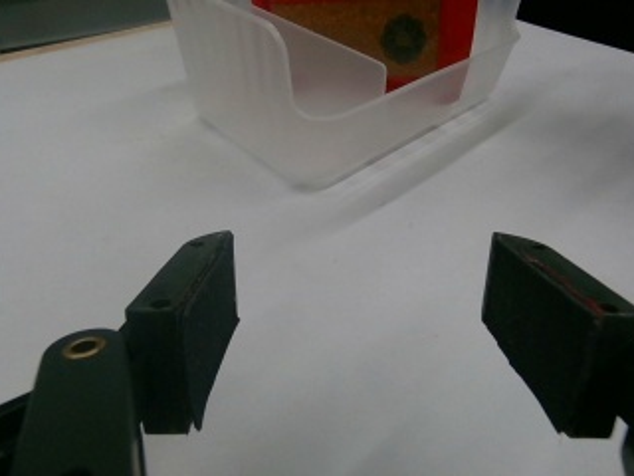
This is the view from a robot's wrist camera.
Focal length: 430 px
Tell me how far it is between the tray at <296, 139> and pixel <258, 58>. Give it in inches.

The distance is about 1.7 inches.

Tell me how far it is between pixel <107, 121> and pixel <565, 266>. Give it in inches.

The distance is about 11.8 inches.

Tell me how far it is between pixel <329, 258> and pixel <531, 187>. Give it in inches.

The distance is about 5.7 inches.

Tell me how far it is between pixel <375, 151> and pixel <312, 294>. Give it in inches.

The distance is about 4.4 inches.

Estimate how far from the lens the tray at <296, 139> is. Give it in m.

Close to 0.224 metres.

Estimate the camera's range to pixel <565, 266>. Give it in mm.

Pixel <565, 266> sits about 82 millimetres away.

